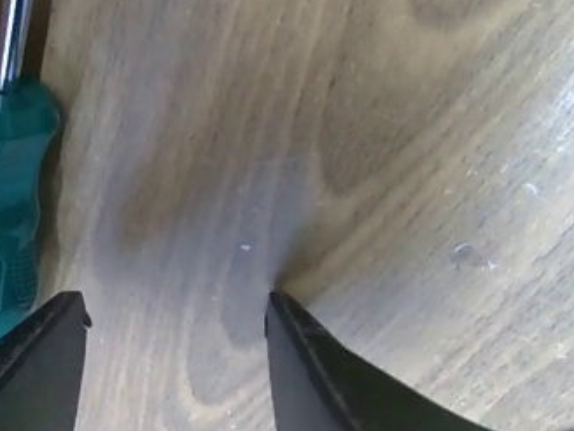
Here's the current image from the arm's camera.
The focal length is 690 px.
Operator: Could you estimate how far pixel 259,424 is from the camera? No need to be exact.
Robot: 18 cm.
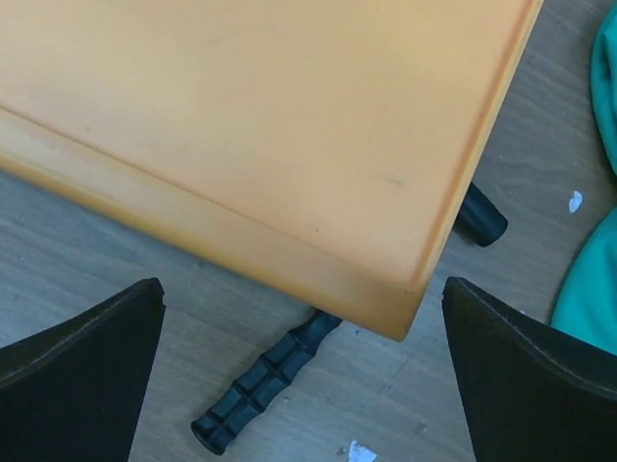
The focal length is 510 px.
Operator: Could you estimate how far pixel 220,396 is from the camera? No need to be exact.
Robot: 28 cm.
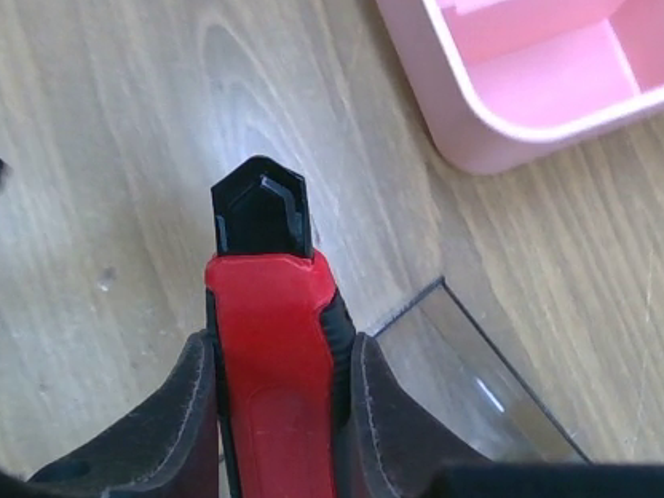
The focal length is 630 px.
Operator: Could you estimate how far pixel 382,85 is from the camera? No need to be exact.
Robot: 32 cm.
